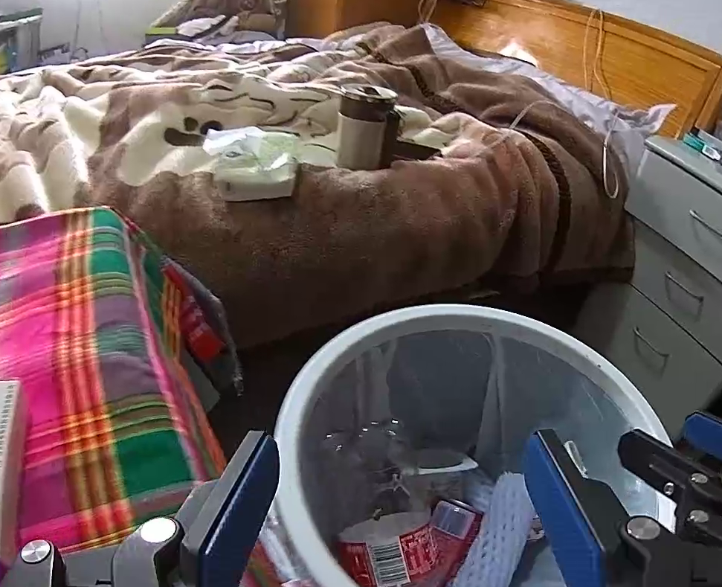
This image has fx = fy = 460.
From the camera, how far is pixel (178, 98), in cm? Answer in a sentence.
In camera coordinates, pixel (178, 98) has a depth of 71.9 centimetres.
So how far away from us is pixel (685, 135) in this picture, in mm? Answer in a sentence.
The range from the camera to pixel (685, 135) is 766 millimetres.
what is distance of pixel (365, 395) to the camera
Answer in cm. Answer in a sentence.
The range from the camera to pixel (365, 395) is 30.9 centimetres.
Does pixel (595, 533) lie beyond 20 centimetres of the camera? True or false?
false
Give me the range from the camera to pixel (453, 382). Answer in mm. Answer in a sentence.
Along the camera's viewing axis, pixel (453, 382) is 340 millimetres out.
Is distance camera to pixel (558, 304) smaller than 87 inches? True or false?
true
